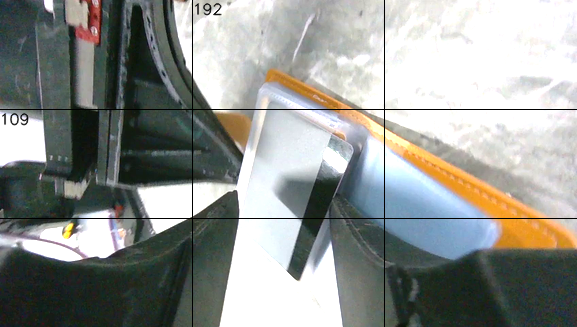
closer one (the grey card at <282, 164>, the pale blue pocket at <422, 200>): the pale blue pocket
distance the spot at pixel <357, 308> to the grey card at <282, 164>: 0.09 metres
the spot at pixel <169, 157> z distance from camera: 0.17 metres
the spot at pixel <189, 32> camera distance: 0.26 metres
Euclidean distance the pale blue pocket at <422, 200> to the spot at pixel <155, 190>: 0.33 metres
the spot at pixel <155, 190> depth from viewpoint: 0.36 metres
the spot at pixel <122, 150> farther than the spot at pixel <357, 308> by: 0.07 metres
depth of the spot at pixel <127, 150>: 0.15 metres
